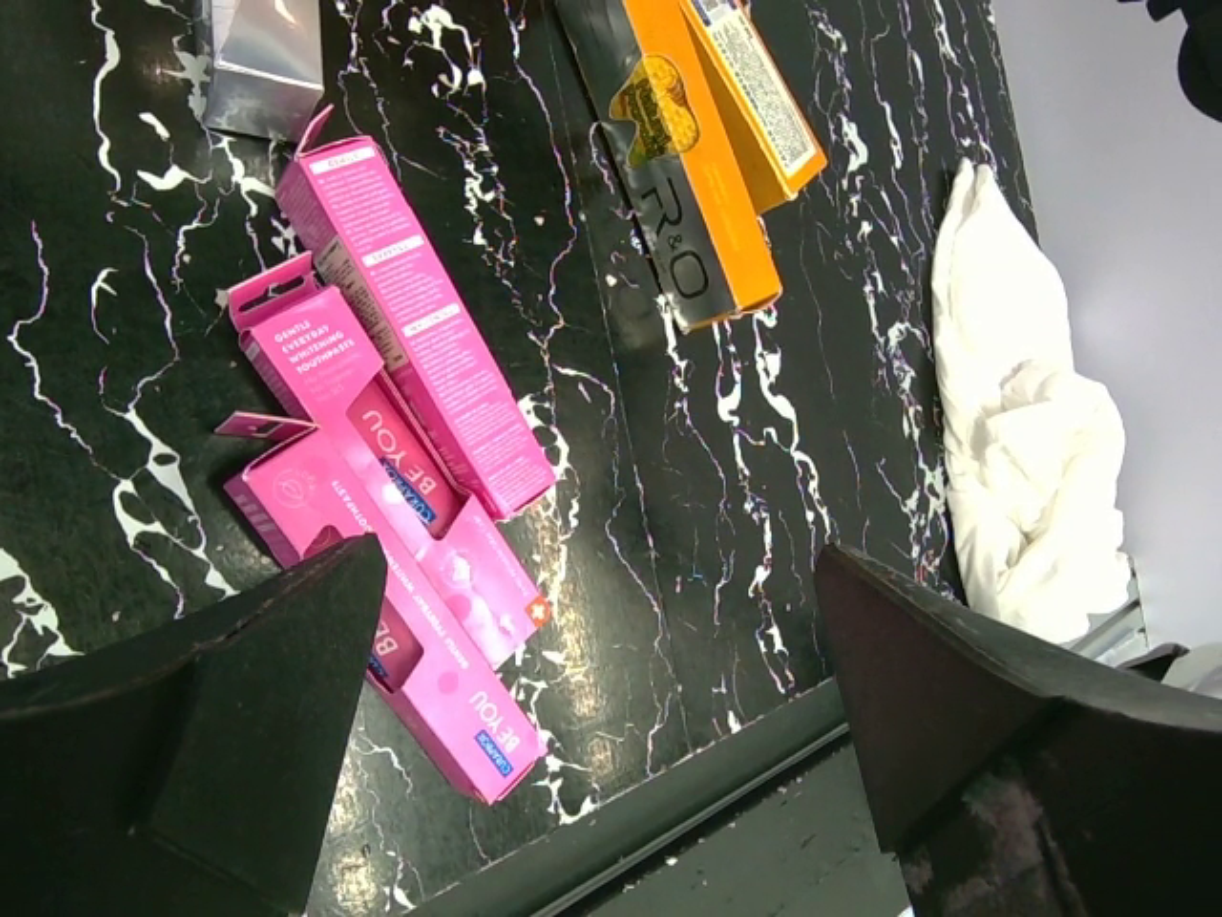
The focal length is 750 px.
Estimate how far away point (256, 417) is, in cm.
25.6
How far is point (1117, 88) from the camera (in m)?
0.65
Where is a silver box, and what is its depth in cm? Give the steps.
Location: (260, 42)
Edge pixels: (209, 70), (321, 70)
Size in pixels = 321 - 209 = 112 px
Actual size ≈ 3.7 cm
Distance = focal length * actual size / size in pixels = 750 * 3.7 / 112 = 24.8 cm
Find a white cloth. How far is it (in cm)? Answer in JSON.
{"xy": [1033, 428], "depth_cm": 54.5}
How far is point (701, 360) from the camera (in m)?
0.43
